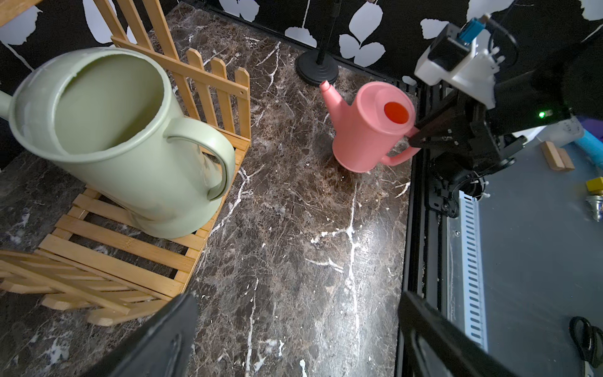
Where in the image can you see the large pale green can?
(123, 140)

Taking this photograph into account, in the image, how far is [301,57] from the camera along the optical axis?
544 mm

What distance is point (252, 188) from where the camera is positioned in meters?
0.41

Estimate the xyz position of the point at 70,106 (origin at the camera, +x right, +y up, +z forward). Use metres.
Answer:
(-0.183, 0.057, 0.171)

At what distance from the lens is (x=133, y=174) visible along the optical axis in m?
0.19

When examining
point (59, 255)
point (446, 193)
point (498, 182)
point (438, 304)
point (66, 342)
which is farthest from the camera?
point (498, 182)

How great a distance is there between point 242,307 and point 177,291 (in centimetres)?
9.6

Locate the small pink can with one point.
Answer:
(369, 128)

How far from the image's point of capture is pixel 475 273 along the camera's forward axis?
408mm

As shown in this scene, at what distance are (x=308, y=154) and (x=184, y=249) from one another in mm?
282

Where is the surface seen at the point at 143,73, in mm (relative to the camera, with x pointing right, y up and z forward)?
(-147, 98, 203)

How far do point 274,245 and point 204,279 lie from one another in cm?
12.1

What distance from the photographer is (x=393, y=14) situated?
0.54m

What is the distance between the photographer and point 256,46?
558mm

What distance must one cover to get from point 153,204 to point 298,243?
0.756 feet

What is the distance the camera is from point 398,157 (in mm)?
375

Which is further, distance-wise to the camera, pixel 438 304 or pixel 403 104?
pixel 438 304

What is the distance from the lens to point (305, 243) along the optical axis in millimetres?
380

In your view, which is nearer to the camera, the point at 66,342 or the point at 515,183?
the point at 66,342
